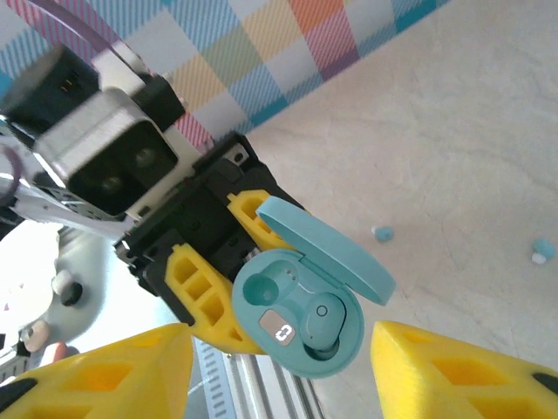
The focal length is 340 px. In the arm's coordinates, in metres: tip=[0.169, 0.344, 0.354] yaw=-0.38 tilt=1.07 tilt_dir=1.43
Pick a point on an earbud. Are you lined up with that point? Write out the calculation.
Earbud: pixel (324, 314)
Where the gripper would land if it went straight down: (326, 362)
Offset right in the image ≈ 0.002 m
Offset up in the image ≈ 0.016 m
Image right, in the arm's axes = (cos(yaw), sin(yaw)) = (cos(-0.38), sin(-0.38)) = (0.929, -0.371)
Image up, in the arm's axes = (-sin(yaw), cos(yaw)) = (0.371, 0.929)
Move = offset right * image right + offset up * image up = 0.002 * (0.929, -0.371) + 0.016 * (0.371, 0.929) = (0.008, 0.014) m
New position = tip + move = (0.169, 0.344) + (0.008, 0.014) = (0.177, 0.358) m
Length of the move = sqrt(0.008^2 + 0.014^2) = 0.016 m
Lined up (within 0.02 m)? 0.016 < 0.02, so yes
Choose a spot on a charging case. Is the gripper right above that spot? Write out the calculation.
Charging case: pixel (277, 283)
Where the gripper would land if it went straight down: (326, 362)
Offset right in the image ≈ -0.019 m
Offset up in the image ≈ 0.033 m
Image right, in the arm's axes = (cos(yaw), sin(yaw)) = (cos(-0.38), sin(-0.38)) = (0.929, -0.371)
Image up, in the arm's axes = (-sin(yaw), cos(yaw)) = (0.371, 0.929)
Move = offset right * image right + offset up * image up = -0.019 * (0.929, -0.371) + 0.033 * (0.371, 0.929) = (-0.005, 0.038) m
New position = tip + move = (0.169, 0.344) + (-0.005, 0.038) = (0.164, 0.382) m
Length of the move = sqrt((-0.005)^2 + 0.038^2) = 0.038 m
Lined up (within 0.02 m)? 0.038 >= 0.02, so no
